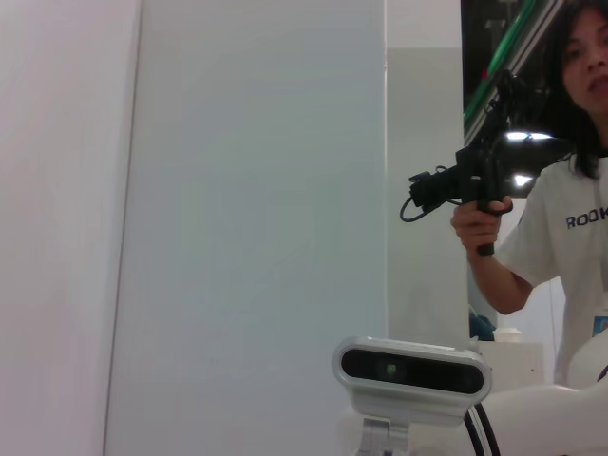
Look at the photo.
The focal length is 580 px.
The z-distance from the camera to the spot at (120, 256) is 84.6 centimeters.
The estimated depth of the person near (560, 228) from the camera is 97.2 centimeters.
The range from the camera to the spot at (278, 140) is 86.3 centimeters.
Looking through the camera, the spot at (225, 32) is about 90.3 centimeters away.
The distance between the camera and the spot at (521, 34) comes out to 376.3 centimeters.
